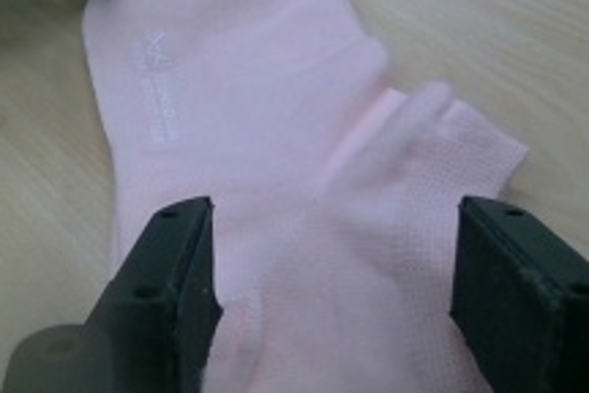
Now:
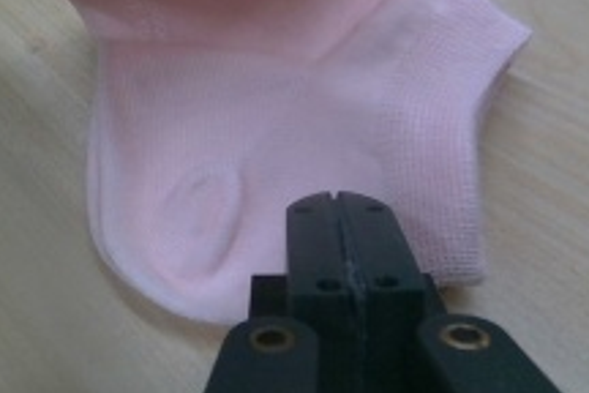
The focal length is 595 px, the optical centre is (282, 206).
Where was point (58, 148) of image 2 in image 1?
[14, 219]
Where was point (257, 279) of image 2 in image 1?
on the gripper
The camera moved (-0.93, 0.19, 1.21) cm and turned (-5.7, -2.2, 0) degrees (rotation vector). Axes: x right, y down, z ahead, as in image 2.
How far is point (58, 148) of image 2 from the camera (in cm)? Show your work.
In image 1: (14, 219)
Lens distortion: small
With the camera's turn undone = (14, 219) rotated by (5.7, 2.2, 0) degrees = (40, 160)
Shift in x = 40 − 58 = -18 px
Pixels from centre = 40 − 282 = -242 px
Depth = (focal length × move right − pixels from centre × move ahead) / shift = (595 × (-0.93) − (-242) × 1.21) / (-18) = (-553.35 − (-292.82)) / (-18) = -260.53 / (-18) = 14.5 cm
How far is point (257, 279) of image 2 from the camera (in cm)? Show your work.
In image 1: it moves with the camera, so can't triangulate
Estimated depth ≈ 8.2 cm
